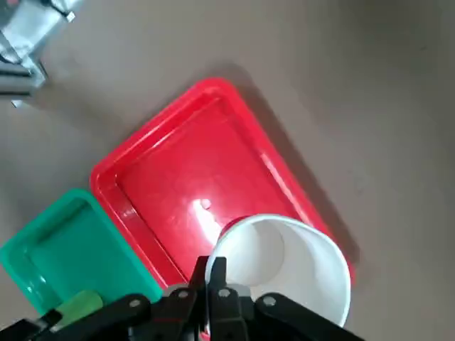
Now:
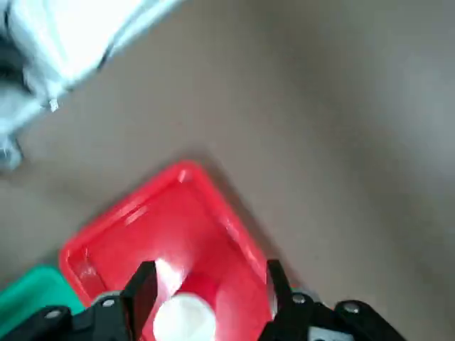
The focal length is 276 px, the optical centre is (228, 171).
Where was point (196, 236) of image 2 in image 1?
[227, 165]
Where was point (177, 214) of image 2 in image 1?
[206, 140]
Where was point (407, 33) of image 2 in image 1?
out of view
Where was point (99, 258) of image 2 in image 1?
[127, 184]
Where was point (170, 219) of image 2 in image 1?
[198, 145]
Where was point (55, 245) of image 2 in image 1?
[84, 169]
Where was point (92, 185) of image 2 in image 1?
[117, 107]
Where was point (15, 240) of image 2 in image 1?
[47, 163]
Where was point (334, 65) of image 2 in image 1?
out of view
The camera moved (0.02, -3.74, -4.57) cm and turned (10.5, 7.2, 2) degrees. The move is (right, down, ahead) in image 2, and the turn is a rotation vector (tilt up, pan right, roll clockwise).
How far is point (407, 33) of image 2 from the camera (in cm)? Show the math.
Same point in image 1: out of view, so can't triangulate
Depth: about 37.8 cm
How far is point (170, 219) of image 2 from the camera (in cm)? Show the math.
Same point in image 1: (198, 145)
Lens distortion: small
With the camera's turn undone = (198, 145) rotated by (-10.5, -7.2, -2) degrees = (162, 197)
Parallax in y = 197 - 219 = -22 px
Pixels from centre = 197 - 171 = 26 px
Depth = (focal length * move down - pixels from centre * move ahead) / parallax = (276 * (-3.74) - 26 * (-4.57)) / (-22) = (-1032.24 - (-118.82)) / (-22) = -913.42 / (-22) = 41.5 cm
